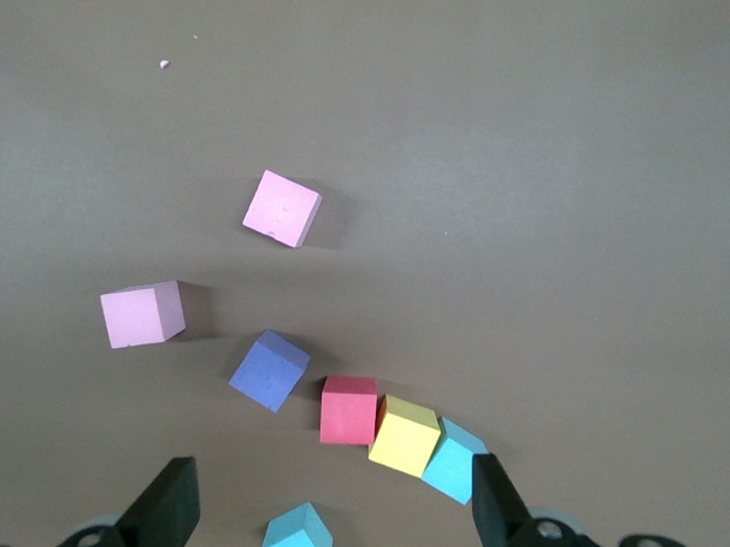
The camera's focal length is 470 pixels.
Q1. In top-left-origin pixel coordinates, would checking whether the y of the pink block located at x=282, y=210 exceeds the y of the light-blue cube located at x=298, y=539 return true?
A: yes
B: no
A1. B: no

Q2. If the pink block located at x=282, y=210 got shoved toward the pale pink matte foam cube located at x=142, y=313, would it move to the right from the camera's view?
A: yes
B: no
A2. B: no

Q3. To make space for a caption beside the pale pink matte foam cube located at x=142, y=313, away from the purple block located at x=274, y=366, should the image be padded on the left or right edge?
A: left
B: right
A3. A: left

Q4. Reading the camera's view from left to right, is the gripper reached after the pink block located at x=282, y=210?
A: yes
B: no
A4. A: yes

